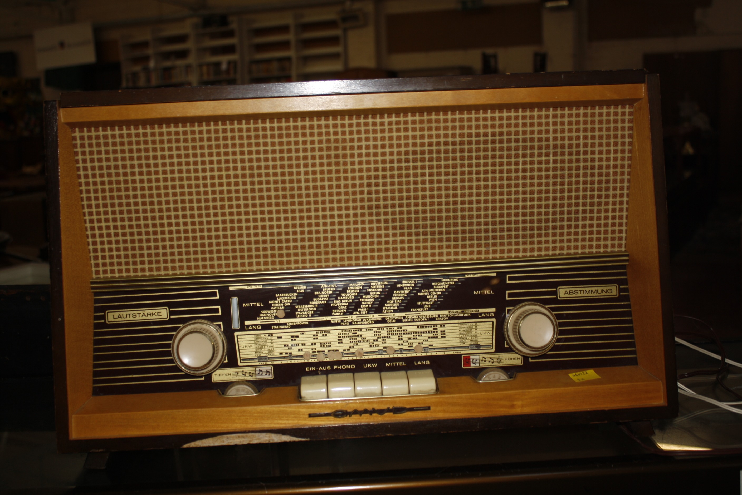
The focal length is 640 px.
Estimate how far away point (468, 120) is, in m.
0.60
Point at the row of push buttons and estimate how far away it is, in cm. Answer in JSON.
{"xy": [367, 385], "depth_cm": 58.1}
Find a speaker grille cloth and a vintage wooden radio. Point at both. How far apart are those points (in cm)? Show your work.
Speaker grille cloth: pixel (352, 189), depth ≈ 60.6 cm
Vintage wooden radio: pixel (357, 258), depth ≈ 61.0 cm
Offset in the image plane ≈ 6.5 cm
Depth offset = 61.0 - 60.6 = 0.4 cm
Total distance = √(offset in the image plane² + depth offset²) = √(6.5² + 0.4²) = 6.5 cm
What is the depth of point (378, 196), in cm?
60.7
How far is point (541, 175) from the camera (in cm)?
60.8
